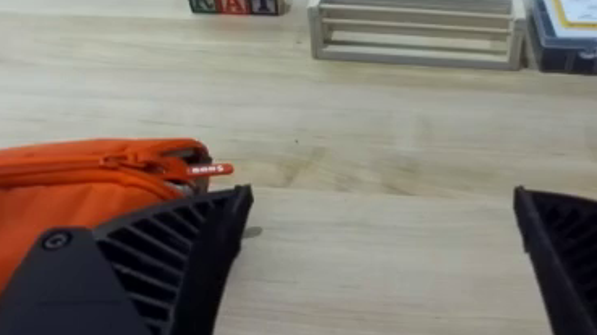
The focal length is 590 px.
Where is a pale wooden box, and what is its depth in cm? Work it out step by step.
Position in the image: (405, 10)
Opposite edges: (309, 6), (524, 17)
Size in pixels = √((524 − 309)² + (17 − 6)²) = 215 px
True size ≈ 18.2 cm
Distance = focal length × true size / size in pixels = 590 × 18.2 / 215 = 49.9 cm
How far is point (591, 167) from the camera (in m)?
0.43
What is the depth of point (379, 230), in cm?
38.2
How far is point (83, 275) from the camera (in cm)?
13.0
